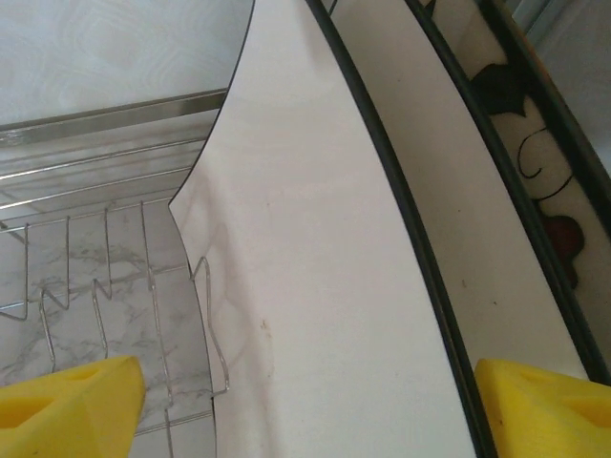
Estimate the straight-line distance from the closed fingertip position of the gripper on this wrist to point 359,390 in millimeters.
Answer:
47

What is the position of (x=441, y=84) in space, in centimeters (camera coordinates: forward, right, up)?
(12.0, 4.4, 4.8)

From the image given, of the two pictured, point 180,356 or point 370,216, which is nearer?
point 370,216

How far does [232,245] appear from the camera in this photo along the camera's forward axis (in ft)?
0.737

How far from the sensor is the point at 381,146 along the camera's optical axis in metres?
0.106

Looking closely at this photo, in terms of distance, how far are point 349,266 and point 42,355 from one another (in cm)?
28.4

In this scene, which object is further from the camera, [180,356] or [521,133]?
[180,356]

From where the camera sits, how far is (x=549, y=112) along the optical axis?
119mm

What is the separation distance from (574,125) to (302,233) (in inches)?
3.90

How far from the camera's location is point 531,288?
10.1cm

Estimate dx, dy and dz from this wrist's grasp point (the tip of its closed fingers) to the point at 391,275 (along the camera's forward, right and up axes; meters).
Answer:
(0.017, 0.025, 0.023)

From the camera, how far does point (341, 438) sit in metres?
0.143

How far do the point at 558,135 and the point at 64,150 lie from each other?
283 mm

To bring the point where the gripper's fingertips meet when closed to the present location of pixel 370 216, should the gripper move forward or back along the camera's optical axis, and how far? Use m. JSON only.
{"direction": "forward", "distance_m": 0.023}

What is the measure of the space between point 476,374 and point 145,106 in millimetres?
238

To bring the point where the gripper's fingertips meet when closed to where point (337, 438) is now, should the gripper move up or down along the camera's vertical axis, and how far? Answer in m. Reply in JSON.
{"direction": "down", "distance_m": 0.044}

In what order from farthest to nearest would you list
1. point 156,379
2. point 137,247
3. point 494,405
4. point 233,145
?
point 137,247 > point 156,379 > point 233,145 > point 494,405

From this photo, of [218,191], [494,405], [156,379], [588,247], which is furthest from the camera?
[156,379]

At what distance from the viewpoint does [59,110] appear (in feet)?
0.749

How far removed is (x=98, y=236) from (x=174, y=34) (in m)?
0.198

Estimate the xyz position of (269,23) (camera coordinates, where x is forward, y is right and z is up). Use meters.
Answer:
(0.155, -0.015, 0.087)

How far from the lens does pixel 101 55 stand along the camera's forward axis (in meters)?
0.200

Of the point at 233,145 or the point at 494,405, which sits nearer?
the point at 494,405

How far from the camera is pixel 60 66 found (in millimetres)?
199

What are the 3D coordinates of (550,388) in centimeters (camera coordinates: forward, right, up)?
(7.3, 4.8, -3.1)

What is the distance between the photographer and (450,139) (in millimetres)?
119

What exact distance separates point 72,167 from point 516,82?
285 mm
